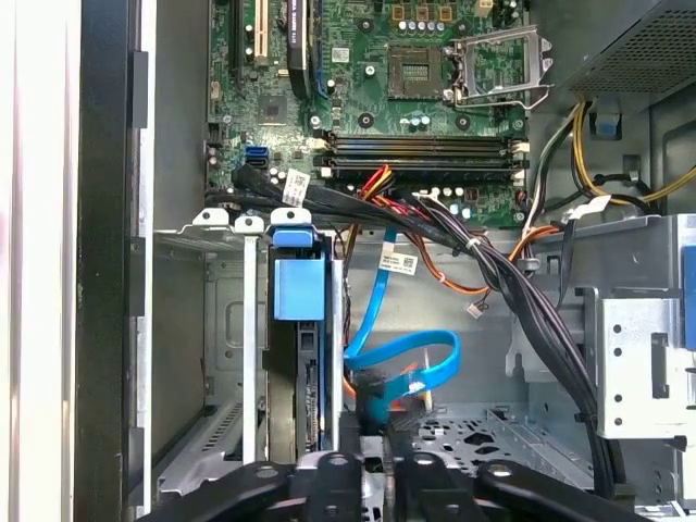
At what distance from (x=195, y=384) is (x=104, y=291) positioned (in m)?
0.15

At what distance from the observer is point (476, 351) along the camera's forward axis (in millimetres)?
345

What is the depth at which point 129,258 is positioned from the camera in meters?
0.17

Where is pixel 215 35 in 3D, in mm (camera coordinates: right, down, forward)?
(-100, -178, 331)

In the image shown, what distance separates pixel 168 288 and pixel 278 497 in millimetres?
185

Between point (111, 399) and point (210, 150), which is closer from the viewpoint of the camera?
point (111, 399)

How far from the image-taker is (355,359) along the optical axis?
242 mm

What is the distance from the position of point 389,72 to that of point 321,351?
0.24 meters

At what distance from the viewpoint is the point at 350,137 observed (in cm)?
32.1

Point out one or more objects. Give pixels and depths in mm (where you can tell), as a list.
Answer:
- blue disk wire (381, 287)
- motherboard (359, 98): 331 mm

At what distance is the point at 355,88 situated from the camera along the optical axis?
331mm

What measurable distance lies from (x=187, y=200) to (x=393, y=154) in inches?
5.85

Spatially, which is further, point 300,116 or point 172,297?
point 300,116

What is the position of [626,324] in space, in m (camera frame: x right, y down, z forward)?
(0.122, 0.026, 0.186)

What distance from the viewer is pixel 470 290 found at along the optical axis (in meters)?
0.33

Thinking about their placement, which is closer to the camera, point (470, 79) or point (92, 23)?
point (92, 23)

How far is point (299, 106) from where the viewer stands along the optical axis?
0.33m

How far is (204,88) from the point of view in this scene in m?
0.32
